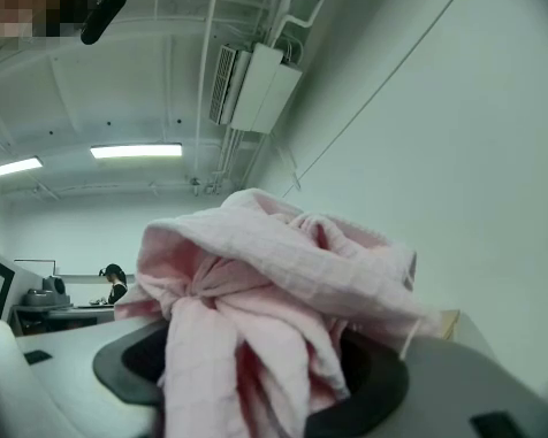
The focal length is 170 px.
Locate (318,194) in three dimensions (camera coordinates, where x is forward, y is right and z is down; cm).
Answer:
(175.6, 44.7, -24.1)

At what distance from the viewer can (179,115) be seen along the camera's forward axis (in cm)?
209.7

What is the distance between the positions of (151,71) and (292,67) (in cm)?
167.4

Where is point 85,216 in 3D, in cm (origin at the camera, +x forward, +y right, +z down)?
(223.3, -367.2, -7.1)

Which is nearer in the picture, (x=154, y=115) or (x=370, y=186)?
(x=370, y=186)

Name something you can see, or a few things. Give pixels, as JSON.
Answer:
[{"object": "pink cloth", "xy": [258, 315]}]

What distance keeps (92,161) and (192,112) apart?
6.772ft

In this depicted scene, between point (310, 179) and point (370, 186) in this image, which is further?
point (310, 179)

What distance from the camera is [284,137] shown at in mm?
2240

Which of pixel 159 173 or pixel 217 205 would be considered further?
pixel 217 205

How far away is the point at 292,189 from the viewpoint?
7.033 ft

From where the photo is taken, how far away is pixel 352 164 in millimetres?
1361

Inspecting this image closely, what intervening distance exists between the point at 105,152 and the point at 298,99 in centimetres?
254.4

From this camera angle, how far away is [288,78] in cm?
152.4

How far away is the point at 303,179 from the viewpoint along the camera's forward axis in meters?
1.952

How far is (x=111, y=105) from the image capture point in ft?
4.880

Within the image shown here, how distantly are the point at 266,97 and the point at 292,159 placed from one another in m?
0.783

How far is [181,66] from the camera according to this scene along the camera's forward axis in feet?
4.966
